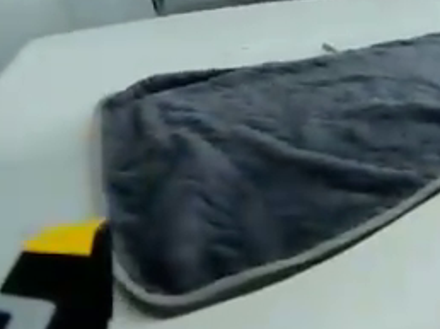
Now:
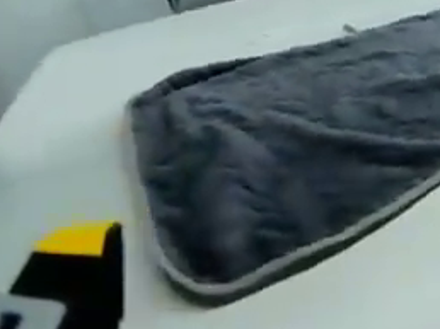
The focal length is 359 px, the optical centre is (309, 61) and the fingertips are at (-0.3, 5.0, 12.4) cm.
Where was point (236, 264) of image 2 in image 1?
[188, 277]
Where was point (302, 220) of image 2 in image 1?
[258, 240]
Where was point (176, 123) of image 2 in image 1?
[146, 129]
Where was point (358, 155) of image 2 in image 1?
[324, 179]
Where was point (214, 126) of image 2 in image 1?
[180, 135]
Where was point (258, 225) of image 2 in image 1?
[213, 241]
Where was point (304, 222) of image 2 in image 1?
[259, 242]
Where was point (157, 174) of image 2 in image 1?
[119, 180]
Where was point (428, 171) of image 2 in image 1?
[394, 200]
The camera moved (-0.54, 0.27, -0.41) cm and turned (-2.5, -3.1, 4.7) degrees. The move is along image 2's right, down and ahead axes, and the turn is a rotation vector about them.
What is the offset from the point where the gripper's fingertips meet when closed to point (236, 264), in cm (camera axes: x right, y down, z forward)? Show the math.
Match in image 1: (188, 277)
Lens distortion: too large to triangulate
Depth by eye ~ 16.7 cm
Right of the camera ~ -3.9 cm
Down from the camera ~ 10.9 cm
From the fingertips = (right, down, depth) - fingertips = (-3.9, 10.9, 16.7) - (-0.3, 5.0, 12.4) = (-3.6, 5.9, 4.3) cm
Would the fingertips close on that exact spot? no
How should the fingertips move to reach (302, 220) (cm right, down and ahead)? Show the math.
Match in image 1: (258, 240)
Lens distortion: large, but it mostly cancels out here
Without the rotation = (258, 240) rotated by (2.5, 3.1, -4.7) degrees = (292, 223)
Shift in x = 292 - 302 = -10 px
Pixels from centre = 292 - 309 = -17 px
Depth = (focal length * move right - pixels from centre * move ahead) / shift = (359 * (-0.54) - (-17) * (-0.41)) / (-10) = (-193.86 - 6.97) / (-10) = -200.83 / (-10) = 20.1 cm
Right of the camera ~ -0.4 cm
Down from the camera ~ 9.6 cm
From the fingertips = (right, down, depth) - fingertips = (-0.4, 9.6, 20.1) - (-0.3, 5.0, 12.4) = (-0.1, 4.6, 7.7) cm
Would the fingertips close on that exact spot? no
